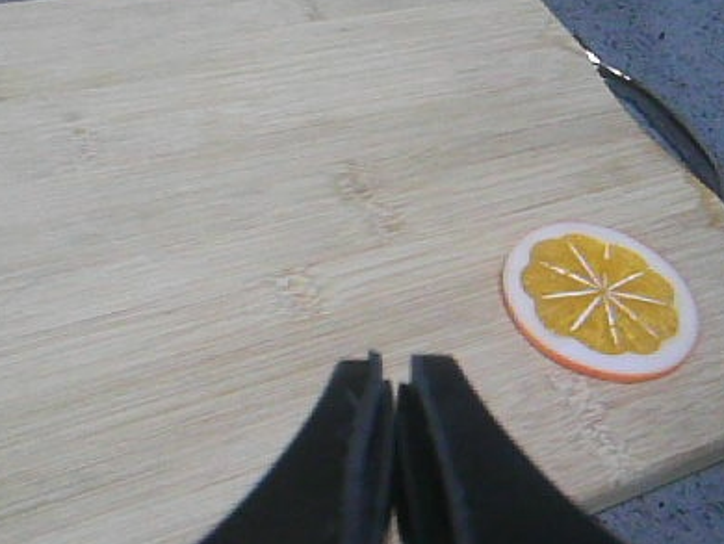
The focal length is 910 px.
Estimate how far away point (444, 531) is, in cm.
8.2
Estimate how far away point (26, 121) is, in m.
0.29
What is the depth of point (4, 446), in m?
0.22
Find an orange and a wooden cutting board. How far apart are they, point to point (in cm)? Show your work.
Orange: at (593, 297), depth: about 26.9 cm
Wooden cutting board: at (106, 223), depth: about 26.9 cm
Offset across the image: about 14.5 cm
Depth offset = 26.9 - 26.9 = 0.0 cm
Distance = sqrt(offset across the image^2 + depth offset^2) = sqrt(14.5^2 + 0.0^2) = 14.5 cm
